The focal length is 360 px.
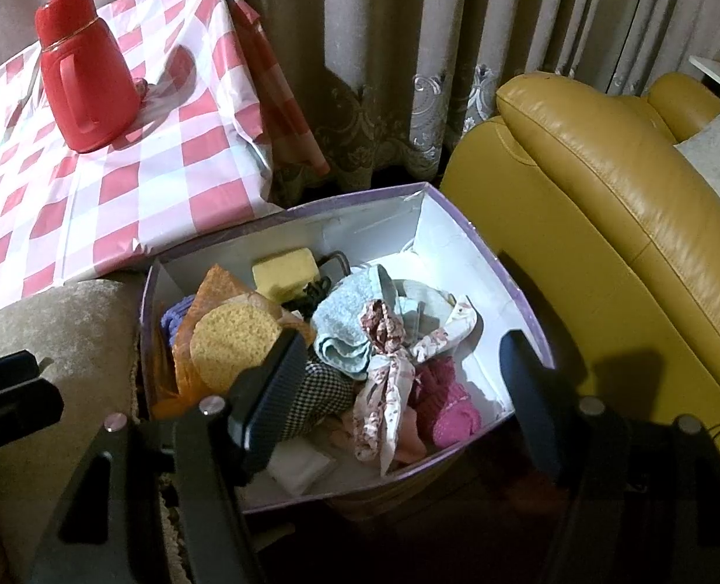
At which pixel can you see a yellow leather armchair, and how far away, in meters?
(632,242), 0.324 meters

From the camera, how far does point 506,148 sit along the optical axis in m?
0.474

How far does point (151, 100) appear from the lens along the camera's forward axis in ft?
1.444

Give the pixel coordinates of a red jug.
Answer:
(86, 73)

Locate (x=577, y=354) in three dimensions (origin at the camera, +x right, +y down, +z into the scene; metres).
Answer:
(0.336, 0.109, 0.484)

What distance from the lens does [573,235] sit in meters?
0.416

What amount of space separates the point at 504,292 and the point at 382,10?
0.676 m

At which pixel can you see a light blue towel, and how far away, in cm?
[349,317], 33.0 cm

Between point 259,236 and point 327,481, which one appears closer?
point 327,481

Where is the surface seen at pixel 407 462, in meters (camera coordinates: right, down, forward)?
(0.037, 0.152, 0.290)

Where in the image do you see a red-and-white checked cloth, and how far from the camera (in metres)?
[124, 195], 0.321 metres

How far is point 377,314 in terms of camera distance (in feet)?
1.011

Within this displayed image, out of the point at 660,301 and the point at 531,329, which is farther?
the point at 660,301

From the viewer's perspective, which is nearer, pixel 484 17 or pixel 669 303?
pixel 669 303

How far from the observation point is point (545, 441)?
0.241 ft

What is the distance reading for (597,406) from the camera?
7.2 cm

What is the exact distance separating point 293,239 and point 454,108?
0.802 metres

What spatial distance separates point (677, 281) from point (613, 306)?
11.5 cm

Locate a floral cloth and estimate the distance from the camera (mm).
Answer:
(392, 376), 284 mm

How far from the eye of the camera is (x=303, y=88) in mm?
743

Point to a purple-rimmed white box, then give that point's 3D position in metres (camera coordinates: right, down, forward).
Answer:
(457, 242), at (0.101, -0.051, 0.363)

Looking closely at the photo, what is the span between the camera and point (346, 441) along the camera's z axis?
1.025 feet

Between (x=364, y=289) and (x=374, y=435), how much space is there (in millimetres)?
140
